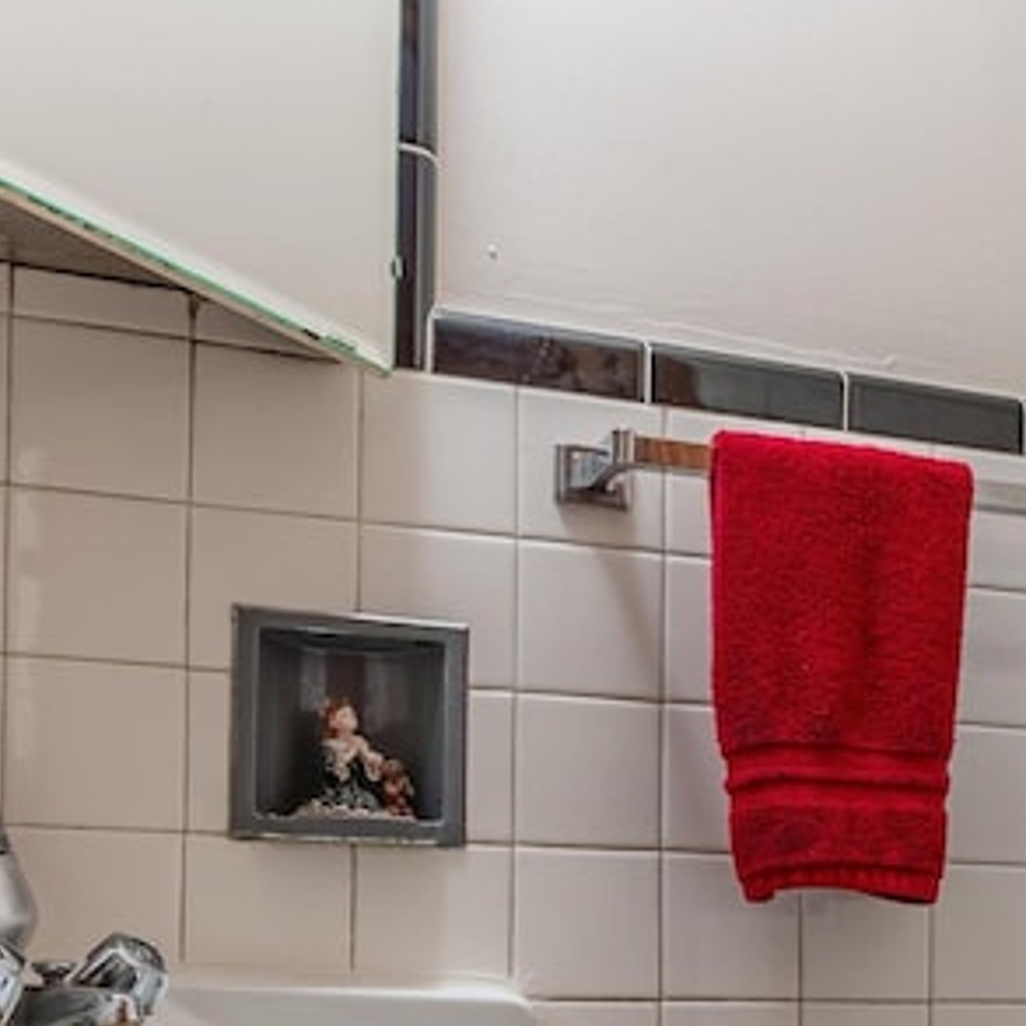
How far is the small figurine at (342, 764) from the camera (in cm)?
137.3
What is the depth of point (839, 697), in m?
1.404
